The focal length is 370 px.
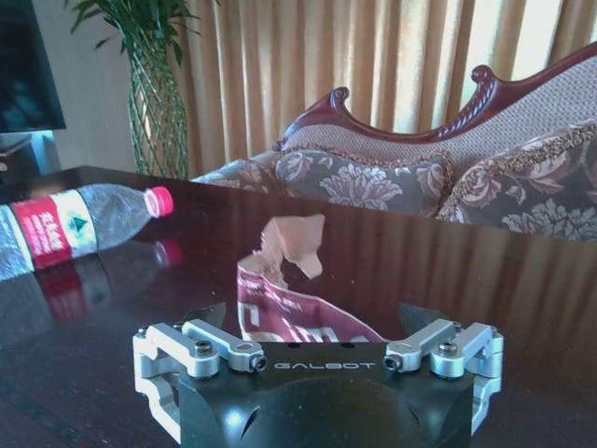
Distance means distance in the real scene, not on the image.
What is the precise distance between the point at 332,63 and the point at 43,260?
82.48 inches

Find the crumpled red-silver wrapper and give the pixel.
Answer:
[298,298]

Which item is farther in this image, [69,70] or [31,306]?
[69,70]

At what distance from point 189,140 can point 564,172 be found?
2.365 metres

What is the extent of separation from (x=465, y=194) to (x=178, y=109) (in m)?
1.534

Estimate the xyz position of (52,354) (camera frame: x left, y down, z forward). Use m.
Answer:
(0.161, 0.085, 0.240)

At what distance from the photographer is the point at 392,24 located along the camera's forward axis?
1.894 metres

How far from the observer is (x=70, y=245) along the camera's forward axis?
1.114ft

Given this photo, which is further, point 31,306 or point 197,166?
point 197,166

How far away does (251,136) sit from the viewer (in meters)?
2.508

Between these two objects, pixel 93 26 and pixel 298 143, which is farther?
pixel 93 26

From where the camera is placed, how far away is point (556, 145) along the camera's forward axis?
43.52 inches

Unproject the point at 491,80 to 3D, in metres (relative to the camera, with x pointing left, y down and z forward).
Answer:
(-0.734, -0.546, 1.355)

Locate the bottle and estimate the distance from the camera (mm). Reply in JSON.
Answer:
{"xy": [74, 225], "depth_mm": 338}

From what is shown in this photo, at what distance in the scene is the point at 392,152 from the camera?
4.911 ft

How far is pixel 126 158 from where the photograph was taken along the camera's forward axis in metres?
2.789

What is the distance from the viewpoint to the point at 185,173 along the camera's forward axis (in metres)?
2.118

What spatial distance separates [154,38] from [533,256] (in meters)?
2.002

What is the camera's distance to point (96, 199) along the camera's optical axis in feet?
1.169
